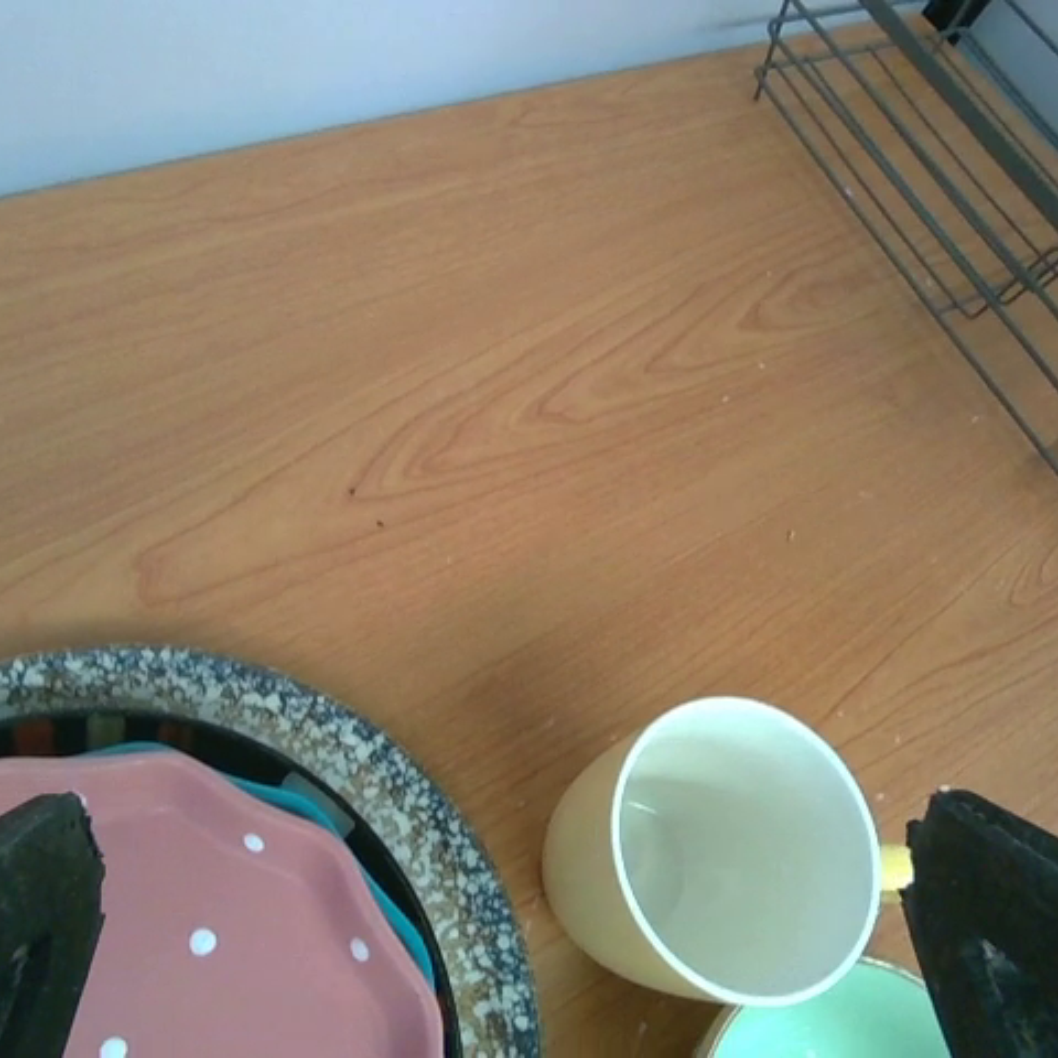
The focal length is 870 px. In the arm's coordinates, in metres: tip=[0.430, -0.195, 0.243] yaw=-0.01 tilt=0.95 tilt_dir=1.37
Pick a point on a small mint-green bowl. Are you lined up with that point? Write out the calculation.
Small mint-green bowl: pixel (873, 1015)
Where the gripper would land if it went straight down: (339, 937)
Offset right in the picture: about 0.175 m
Offset up in the picture: about -0.020 m
Picture right, in the arm's axes = (cos(yaw), sin(yaw)) = (cos(-0.01), sin(-0.01)) = (1.000, -0.010)
Picture up, in the arm's axes = (-sin(yaw), cos(yaw)) = (0.010, 1.000)
Move = offset right * picture right + offset up * picture up = 0.175 * (1.000, -0.010) + (-0.020) * (0.010, 1.000) = (0.175, -0.022) m
Target = tip + move = (0.430, -0.195) + (0.175, -0.022) = (0.605, -0.217) m
Length of the move = sqrt(0.175^2 + (-0.022)^2) = 0.176 m
Lined up (within 0.02 m)? 0.176 >= 0.02, so no
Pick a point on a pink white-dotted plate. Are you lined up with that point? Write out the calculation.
Pink white-dotted plate: pixel (245, 942)
Where the gripper would land if it went straight down: (339, 937)
Offset right in the picture: about -0.026 m
Offset up in the picture: about -0.002 m
Picture right, in the arm's axes = (cos(yaw), sin(yaw)) = (cos(-0.01), sin(-0.01)) = (1.000, -0.010)
Picture up, in the arm's axes = (-sin(yaw), cos(yaw)) = (0.010, 1.000)
Move = offset right * picture right + offset up * picture up = -0.026 * (1.000, -0.010) + (-0.002) * (0.010, 1.000) = (-0.026, -0.002) m
Target = tip + move = (0.430, -0.195) + (-0.026, -0.002) = (0.404, -0.197) m
Length of the move = sqrt((-0.026)^2 + (-0.002)^2) = 0.026 m
Lined up (within 0.02 m)? 0.026 >= 0.02, so no
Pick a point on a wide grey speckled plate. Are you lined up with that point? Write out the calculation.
Wide grey speckled plate: pixel (168, 682)
Where the gripper would land if it went straight down: (339, 937)
Offset right in the picture: about -0.062 m
Offset up in the picture: about 0.080 m
Picture right, in the arm's axes = (cos(yaw), sin(yaw)) = (cos(-0.01), sin(-0.01)) = (1.000, -0.010)
Picture up, in the arm's axes = (-sin(yaw), cos(yaw)) = (0.010, 1.000)
Move = offset right * picture right + offset up * picture up = -0.062 * (1.000, -0.010) + 0.080 * (0.010, 1.000) = (-0.061, 0.081) m
Target = tip + move = (0.430, -0.195) + (-0.061, 0.081) = (0.369, -0.114) m
Length of the move = sqrt((-0.061)^2 + 0.081^2) = 0.101 m
Lined up (within 0.02 m)? 0.101 >= 0.02, so no
